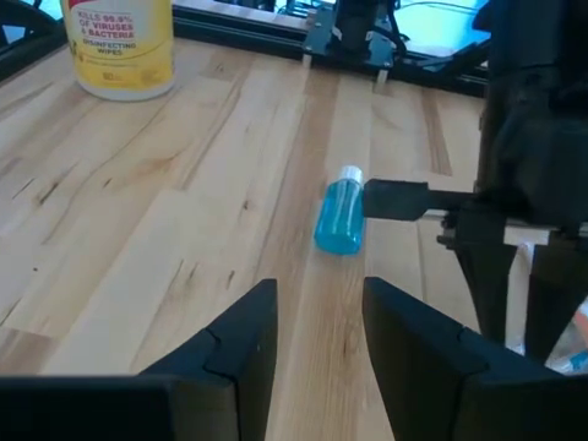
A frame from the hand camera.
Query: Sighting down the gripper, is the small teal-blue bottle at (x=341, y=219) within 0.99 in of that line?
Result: no
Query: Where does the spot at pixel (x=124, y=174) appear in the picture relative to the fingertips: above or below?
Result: above
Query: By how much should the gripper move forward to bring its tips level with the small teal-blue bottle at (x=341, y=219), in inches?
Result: 7.6 in
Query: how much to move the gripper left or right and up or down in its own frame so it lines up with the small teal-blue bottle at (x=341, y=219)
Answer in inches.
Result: right by 1.2 in and down by 1.8 in
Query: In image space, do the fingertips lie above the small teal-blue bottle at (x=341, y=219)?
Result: no
